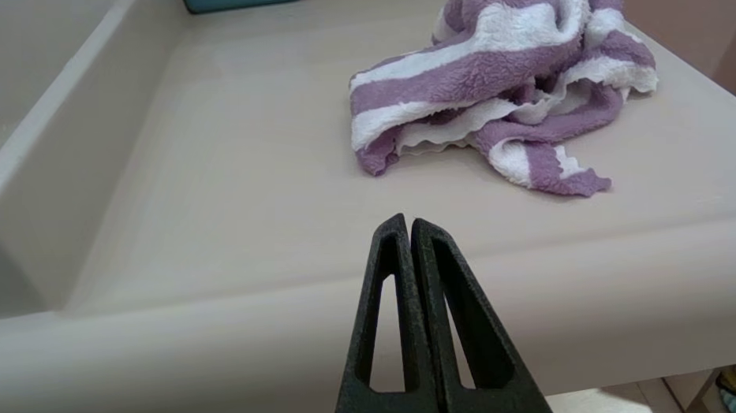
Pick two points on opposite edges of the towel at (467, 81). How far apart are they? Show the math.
Real span ~ 18.3 cm
Endpoints: (351, 81), (656, 81)
Span in the image = 656 - 351 = 305 px
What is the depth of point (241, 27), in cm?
42.7
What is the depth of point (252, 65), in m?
0.373
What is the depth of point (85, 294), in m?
0.232
